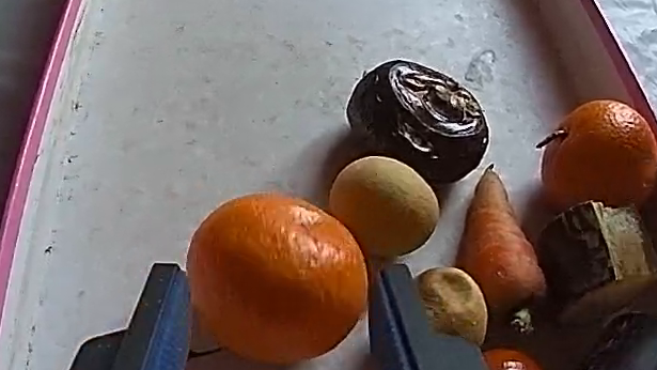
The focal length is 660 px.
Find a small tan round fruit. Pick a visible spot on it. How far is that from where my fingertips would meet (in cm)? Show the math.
Where the fingertips would meet: pixel (277, 278), depth: about 13.1 cm
Small tan round fruit: pixel (385, 206), depth: about 16.3 cm
Ahead = object depth - fingertip depth = 16.3 - 13.1 = 3.2 cm
Right of the fingertips: about 2.7 cm
Down from the fingertips: about -1.0 cm
Total distance = sqrt(ahead^2 + right^2 + down^2) = sqrt(3.2^2 + 2.7^2 + (-1.0)^2) = 4.3 cm
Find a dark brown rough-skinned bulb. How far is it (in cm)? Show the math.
Location: (419, 121)
Edge pixels: (355, 85), (485, 154)
Size in pixels = sqrt((485 - 355)^2 + (154 - 85)^2) = 147 px
Actual size: about 4.4 cm
Distance = focal length * actual size / size in pixels = 660 * 4.4 / 147 = 19.8 cm
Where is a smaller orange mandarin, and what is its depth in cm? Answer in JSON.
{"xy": [600, 153], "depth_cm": 17.5}
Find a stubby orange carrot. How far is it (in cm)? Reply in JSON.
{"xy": [499, 249], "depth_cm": 16.3}
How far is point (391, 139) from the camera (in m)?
0.179
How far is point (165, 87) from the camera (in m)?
0.205
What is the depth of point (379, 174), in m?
0.167
